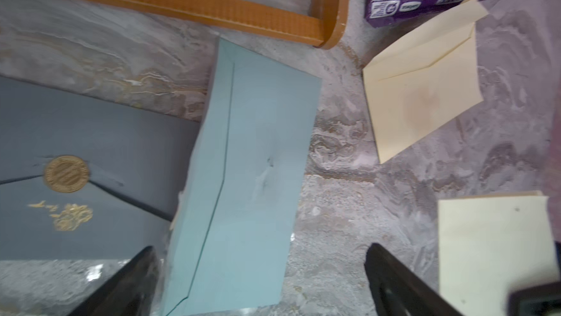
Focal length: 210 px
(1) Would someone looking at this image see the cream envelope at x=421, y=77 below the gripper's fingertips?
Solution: no
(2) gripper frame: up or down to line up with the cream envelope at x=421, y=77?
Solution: up
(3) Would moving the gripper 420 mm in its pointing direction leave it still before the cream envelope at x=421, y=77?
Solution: no
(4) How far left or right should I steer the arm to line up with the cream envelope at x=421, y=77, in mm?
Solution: right: 205 mm
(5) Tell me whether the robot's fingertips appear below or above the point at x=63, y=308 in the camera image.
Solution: above
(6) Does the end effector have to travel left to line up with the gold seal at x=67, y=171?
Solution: yes
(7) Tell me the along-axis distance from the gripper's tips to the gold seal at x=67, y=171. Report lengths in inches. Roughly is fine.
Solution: 2 in
